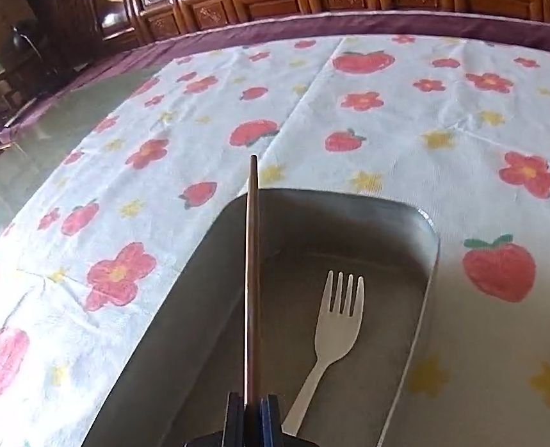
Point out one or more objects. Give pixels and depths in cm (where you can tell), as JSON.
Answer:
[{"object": "flowered tablecloth", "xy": [479, 136], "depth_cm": 31.3}, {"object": "brown wooden chopstick", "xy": [251, 289]}, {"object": "pale plastic fork", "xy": [329, 335], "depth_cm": 20.7}, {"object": "metal tray", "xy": [406, 301], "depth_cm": 21.4}]

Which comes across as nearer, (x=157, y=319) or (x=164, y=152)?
(x=157, y=319)

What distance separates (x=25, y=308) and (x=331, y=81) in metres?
0.407

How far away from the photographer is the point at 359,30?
0.897 metres

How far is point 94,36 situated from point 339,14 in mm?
1126

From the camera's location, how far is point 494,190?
0.263 metres

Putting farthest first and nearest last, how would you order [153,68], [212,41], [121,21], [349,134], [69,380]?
[121,21]
[212,41]
[153,68]
[349,134]
[69,380]

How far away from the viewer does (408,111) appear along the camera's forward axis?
36.2 cm

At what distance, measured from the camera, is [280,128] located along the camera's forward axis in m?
0.391

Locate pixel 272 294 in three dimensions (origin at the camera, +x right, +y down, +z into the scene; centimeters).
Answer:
(-0.2, 4.4, 24.2)

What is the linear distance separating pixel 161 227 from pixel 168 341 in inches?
6.04

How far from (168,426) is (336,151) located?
254 mm

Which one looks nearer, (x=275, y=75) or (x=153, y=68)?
(x=275, y=75)

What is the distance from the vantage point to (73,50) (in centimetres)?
161.6

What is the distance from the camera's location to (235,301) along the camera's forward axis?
244 mm

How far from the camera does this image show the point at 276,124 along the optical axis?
40.0 cm

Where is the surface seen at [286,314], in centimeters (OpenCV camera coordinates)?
(0.7, 5.4, 22.9)

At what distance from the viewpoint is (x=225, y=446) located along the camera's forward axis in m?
0.085
